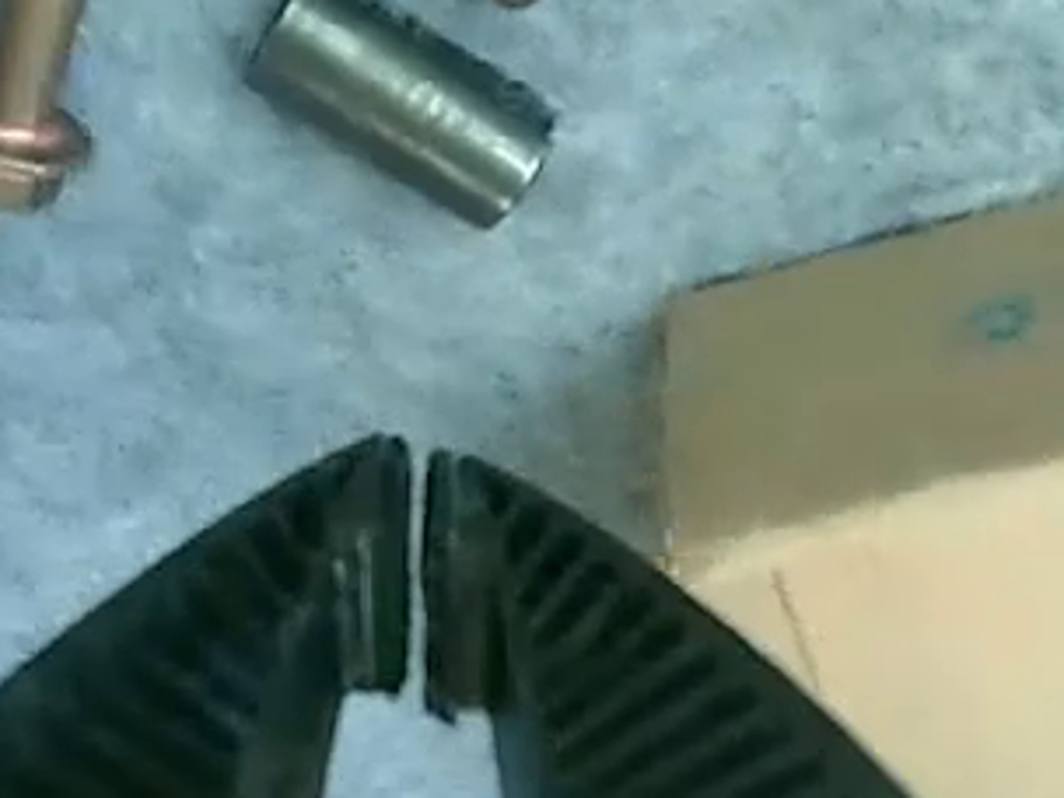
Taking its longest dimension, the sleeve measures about 3 cm.
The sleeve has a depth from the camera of 18 cm.
